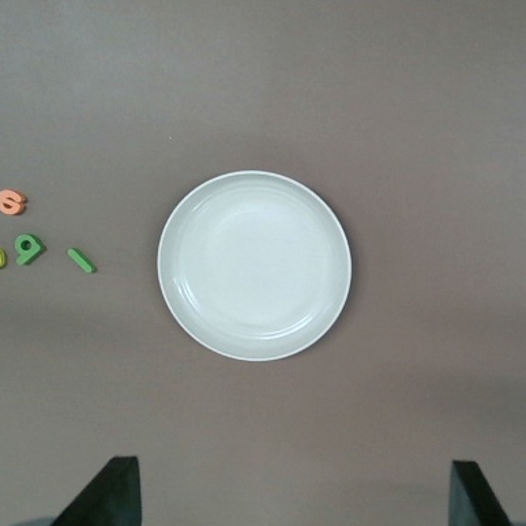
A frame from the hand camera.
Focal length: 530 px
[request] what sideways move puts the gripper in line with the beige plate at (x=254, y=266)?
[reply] left: 71 mm
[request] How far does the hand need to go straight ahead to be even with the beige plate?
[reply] about 408 mm
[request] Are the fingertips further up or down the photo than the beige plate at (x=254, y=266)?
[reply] down
